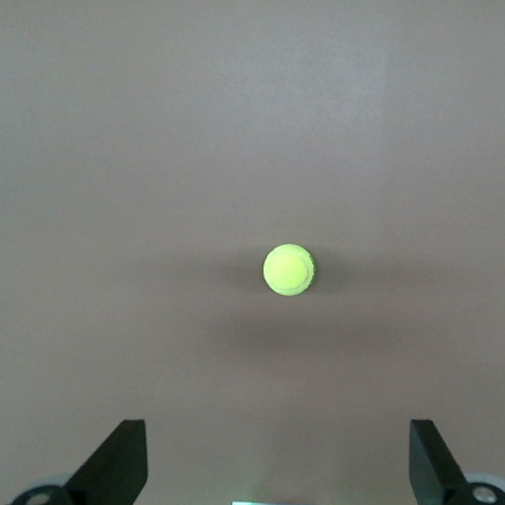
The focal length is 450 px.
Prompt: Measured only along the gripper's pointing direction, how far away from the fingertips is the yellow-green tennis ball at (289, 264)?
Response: 15.8 in.

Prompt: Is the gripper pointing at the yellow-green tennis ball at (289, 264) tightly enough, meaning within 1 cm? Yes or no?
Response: No.

